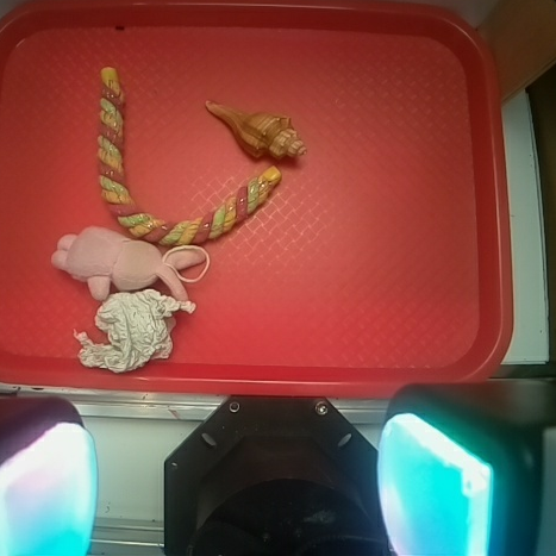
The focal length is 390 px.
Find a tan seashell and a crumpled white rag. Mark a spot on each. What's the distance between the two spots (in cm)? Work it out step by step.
Tan seashell: pixel (257, 131), depth: about 28.6 cm
Crumpled white rag: pixel (132, 329), depth: about 26.4 cm
Offset in the image plane: about 16.5 cm
Depth offset = 28.6 - 26.4 = 2.2 cm
Total distance = sqrt(offset in the image plane^2 + depth offset^2) = sqrt(16.5^2 + 2.2^2) = 16.6 cm
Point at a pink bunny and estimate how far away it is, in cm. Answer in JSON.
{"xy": [114, 258], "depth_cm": 26.4}
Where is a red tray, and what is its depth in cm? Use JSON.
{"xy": [388, 224], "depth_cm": 29.2}
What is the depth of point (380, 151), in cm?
29.6
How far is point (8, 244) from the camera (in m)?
0.298
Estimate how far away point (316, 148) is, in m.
0.297
